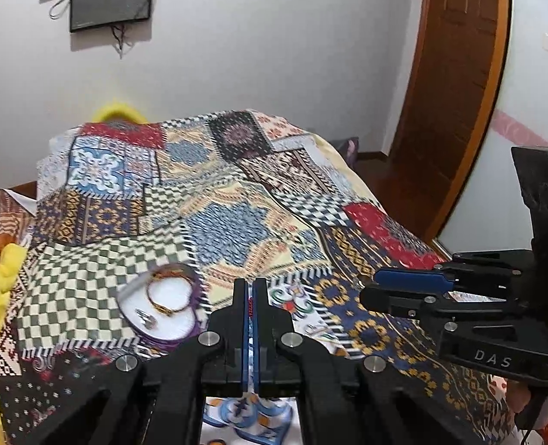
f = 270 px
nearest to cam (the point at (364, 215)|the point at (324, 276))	point at (324, 276)
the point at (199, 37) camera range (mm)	1057
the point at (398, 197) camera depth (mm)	1842
